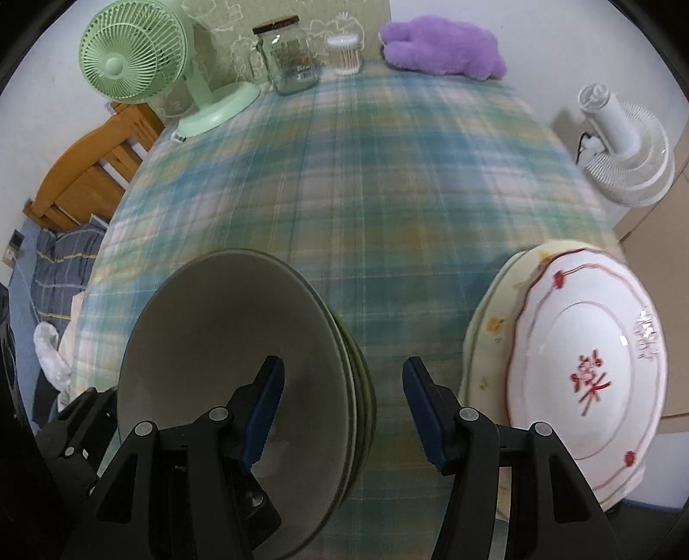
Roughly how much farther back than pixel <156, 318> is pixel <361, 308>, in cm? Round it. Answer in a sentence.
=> Measured from the camera, pixel <361, 308> sits behind pixel <156, 318> by 7 centimetres.
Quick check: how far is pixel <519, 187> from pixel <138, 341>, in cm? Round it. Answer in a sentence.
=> Going straight from pixel <519, 187> to pixel <138, 341> covers 33 centimetres.
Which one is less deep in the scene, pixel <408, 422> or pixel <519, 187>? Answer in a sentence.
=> Pixel <408, 422> and pixel <519, 187> differ in depth, and the closer of them is pixel <408, 422>.
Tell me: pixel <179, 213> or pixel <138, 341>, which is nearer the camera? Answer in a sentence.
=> Between pixel <138, 341> and pixel <179, 213>, the nearer to the camera turns out to be pixel <138, 341>.
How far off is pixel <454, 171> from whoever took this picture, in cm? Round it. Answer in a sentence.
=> In camera coordinates, pixel <454, 171> has a depth of 22 centimetres.
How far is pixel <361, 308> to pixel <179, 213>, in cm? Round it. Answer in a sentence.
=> Taking depth into account, pixel <361, 308> and pixel <179, 213> are 24 centimetres apart.
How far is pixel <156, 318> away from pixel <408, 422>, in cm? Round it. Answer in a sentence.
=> The vector from pixel <156, 318> to pixel <408, 422> has a length of 17 centimetres.
